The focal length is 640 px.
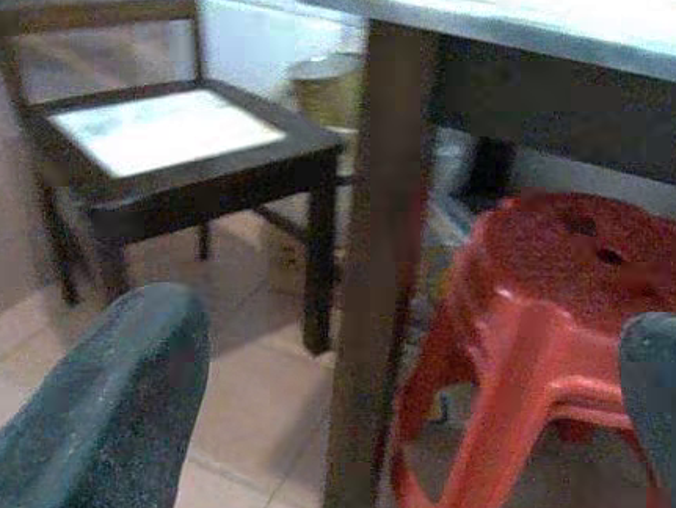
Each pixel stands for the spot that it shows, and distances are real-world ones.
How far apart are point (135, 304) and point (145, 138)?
871mm

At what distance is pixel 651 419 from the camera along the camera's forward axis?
9.0 centimetres

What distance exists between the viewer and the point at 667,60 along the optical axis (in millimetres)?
382

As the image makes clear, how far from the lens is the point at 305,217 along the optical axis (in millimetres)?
1085

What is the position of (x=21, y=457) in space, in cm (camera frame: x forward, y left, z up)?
(6.2, 3.0, -1.9)

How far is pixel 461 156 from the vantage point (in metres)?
1.00

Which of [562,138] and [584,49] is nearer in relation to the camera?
[584,49]

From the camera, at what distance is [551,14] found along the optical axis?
1.393 feet

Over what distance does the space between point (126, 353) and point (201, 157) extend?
824 millimetres

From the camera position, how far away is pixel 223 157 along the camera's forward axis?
0.88 m

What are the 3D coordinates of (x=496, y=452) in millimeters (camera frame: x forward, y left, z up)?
(640, -163, -204)

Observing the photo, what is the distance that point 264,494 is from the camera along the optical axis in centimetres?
91.3

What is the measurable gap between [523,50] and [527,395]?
1.041 feet

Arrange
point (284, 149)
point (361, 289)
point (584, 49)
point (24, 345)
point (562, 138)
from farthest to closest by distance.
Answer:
point (24, 345), point (284, 149), point (361, 289), point (562, 138), point (584, 49)

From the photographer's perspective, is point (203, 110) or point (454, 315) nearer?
point (454, 315)

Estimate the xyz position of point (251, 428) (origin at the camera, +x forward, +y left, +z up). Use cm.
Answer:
(100.3, 13.5, -27.6)

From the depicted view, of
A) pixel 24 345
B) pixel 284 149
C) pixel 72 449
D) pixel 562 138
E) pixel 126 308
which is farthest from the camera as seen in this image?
pixel 24 345

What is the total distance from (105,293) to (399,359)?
1.273ft

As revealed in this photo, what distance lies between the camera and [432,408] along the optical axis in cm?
101.8

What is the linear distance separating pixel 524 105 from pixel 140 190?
1.642ft

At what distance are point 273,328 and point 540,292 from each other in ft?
2.22

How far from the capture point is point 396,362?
0.71 metres
